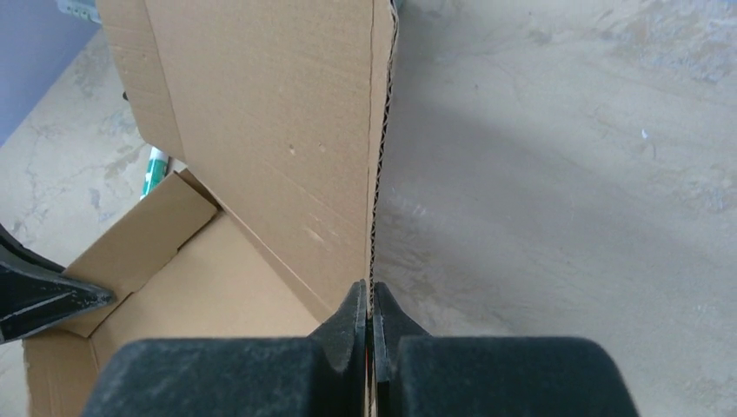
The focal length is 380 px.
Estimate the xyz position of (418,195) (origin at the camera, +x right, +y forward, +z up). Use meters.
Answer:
(0.039, 0.340, 0.015)

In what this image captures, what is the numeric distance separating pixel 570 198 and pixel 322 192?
21.1 cm

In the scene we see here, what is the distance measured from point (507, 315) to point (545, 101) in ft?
0.631

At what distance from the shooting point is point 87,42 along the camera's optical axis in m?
0.648

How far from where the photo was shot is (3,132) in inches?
24.02

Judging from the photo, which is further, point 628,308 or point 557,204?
point 557,204

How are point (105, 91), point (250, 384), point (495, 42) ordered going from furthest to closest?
point (105, 91) > point (495, 42) > point (250, 384)

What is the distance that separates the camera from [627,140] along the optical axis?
300 mm

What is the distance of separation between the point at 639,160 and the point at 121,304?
0.492m

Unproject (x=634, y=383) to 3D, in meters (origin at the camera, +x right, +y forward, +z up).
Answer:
(0.168, 0.242, -0.111)

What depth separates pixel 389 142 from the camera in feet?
1.220

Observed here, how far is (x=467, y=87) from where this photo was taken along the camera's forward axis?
36.6 centimetres

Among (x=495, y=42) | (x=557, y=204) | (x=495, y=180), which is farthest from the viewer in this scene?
(x=495, y=42)

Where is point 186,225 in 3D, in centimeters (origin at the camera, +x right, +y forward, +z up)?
(-19.1, 38.0, -1.3)

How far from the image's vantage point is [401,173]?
0.354 meters

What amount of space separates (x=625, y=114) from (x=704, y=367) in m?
0.193

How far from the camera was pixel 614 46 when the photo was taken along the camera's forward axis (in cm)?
33.4

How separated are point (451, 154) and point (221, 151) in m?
0.196

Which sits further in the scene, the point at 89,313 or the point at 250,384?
the point at 89,313

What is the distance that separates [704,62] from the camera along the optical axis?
0.304m

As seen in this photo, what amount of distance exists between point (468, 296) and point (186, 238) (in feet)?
0.936

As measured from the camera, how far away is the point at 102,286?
358 mm
